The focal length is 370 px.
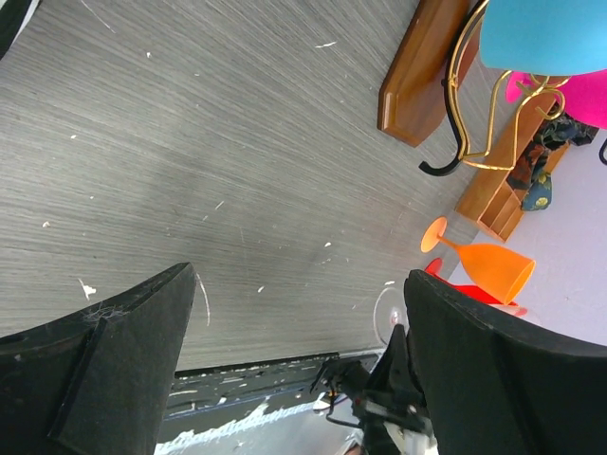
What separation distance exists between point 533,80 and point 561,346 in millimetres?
674

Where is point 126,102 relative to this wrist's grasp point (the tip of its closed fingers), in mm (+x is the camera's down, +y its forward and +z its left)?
(-103, 101, 118)

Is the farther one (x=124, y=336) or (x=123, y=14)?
(x=123, y=14)

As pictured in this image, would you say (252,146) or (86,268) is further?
(252,146)

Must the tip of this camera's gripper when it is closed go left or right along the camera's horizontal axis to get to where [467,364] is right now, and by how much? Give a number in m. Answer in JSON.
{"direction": "right", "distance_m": 0.044}

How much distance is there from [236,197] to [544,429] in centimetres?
31.2

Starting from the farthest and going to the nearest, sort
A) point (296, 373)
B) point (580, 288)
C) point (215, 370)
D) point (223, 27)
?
point (580, 288)
point (296, 373)
point (215, 370)
point (223, 27)

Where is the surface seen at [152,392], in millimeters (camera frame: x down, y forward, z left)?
(49, 110, 45)

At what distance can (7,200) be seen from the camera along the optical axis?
233 millimetres

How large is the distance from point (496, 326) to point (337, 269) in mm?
446

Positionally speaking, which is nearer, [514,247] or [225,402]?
[225,402]

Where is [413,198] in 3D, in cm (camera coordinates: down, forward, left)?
(-4.7, 57.7, -17.2)

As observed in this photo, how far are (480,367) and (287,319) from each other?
0.438 meters

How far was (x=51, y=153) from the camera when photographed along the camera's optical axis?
236 mm

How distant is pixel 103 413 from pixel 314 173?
0.341 m

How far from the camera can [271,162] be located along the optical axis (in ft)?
1.177

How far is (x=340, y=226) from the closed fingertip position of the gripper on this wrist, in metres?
0.339

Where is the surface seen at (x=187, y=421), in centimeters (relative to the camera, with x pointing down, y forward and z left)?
(24.5, 46.8, 14.8)

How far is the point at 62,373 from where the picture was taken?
0.069m

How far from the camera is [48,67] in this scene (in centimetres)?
21.5

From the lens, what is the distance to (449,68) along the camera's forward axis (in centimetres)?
42.0

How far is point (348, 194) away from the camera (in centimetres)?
46.2

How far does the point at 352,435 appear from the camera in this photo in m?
0.965

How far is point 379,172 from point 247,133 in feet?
0.715

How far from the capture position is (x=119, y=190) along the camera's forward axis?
0.277 m

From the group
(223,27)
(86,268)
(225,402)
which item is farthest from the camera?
(225,402)

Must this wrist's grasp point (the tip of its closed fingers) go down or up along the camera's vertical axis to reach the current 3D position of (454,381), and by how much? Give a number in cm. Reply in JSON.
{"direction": "down", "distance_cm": 2.5}
